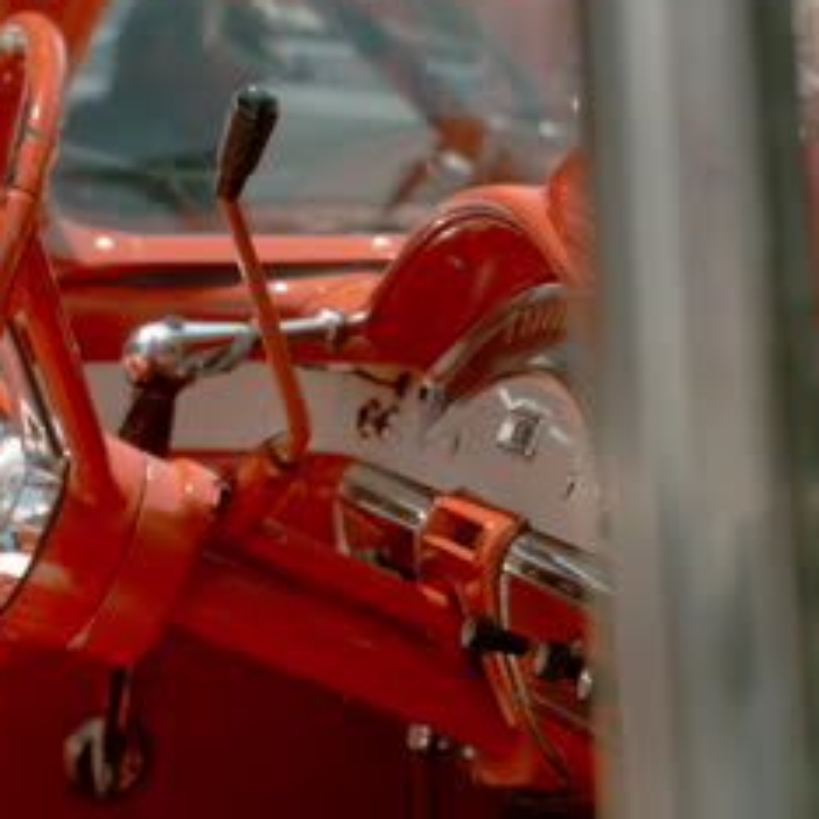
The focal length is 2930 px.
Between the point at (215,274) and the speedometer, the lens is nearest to the speedometer.
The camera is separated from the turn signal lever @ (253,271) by 1.5 metres.
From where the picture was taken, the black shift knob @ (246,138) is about 1.5 metres away.
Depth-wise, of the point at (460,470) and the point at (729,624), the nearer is the point at (729,624).
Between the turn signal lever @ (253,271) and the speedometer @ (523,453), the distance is 0.2 metres.
